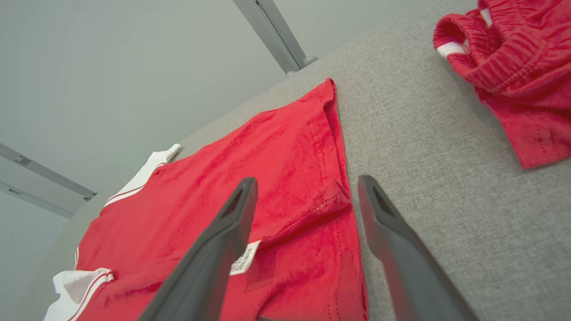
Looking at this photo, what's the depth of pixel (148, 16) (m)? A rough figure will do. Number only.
0.56
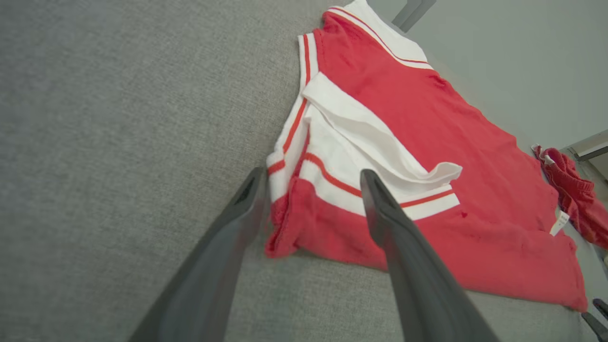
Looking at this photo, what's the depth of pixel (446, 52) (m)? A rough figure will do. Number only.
0.70
